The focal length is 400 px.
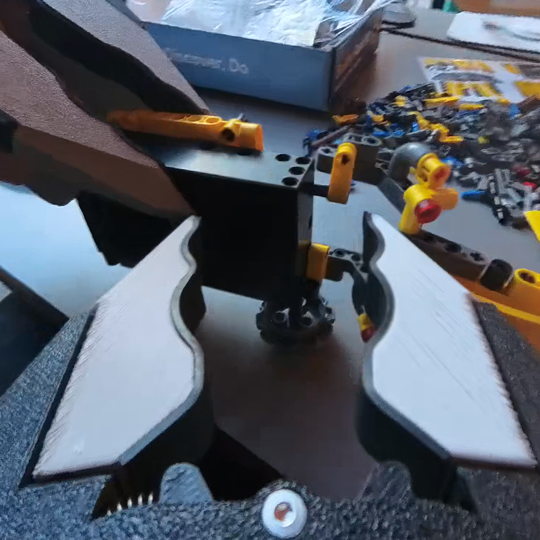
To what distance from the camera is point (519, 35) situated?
540mm

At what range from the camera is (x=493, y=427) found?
6.6 centimetres

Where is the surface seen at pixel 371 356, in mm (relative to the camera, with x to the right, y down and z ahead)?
(21, 17, 80)

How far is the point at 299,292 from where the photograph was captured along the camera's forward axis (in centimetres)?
18.1

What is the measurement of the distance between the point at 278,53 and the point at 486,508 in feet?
1.243

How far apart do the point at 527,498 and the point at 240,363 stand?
0.153m

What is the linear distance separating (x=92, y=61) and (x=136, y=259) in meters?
0.086

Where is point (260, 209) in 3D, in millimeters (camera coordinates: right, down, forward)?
(-3, -22, 147)

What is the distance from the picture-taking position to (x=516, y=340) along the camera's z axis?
0.269 feet

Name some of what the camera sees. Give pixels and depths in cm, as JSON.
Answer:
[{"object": "open blue box", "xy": [276, 61], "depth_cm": 36.1}, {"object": "small black gear", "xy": [294, 318], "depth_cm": 19.1}, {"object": "black block", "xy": [250, 231], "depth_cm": 15.5}]

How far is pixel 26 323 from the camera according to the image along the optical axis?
31.2 cm

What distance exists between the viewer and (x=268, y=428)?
7.01 inches

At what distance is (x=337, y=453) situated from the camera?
170 mm

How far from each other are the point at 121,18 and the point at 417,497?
19.4 cm

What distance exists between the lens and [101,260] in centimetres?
25.2
